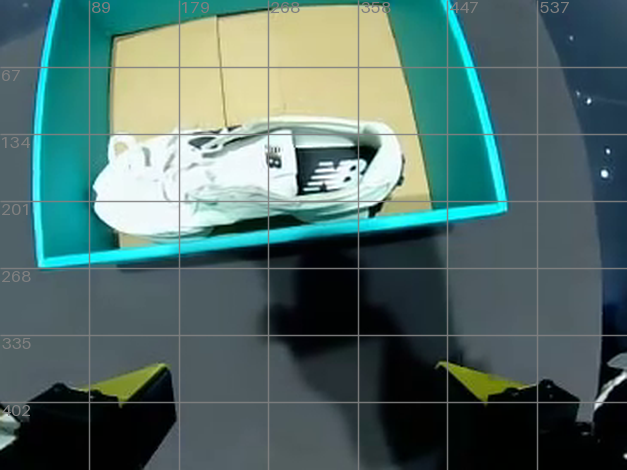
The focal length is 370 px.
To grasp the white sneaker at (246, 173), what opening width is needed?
about 7.8 cm
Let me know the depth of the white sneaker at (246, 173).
about 27.5 cm
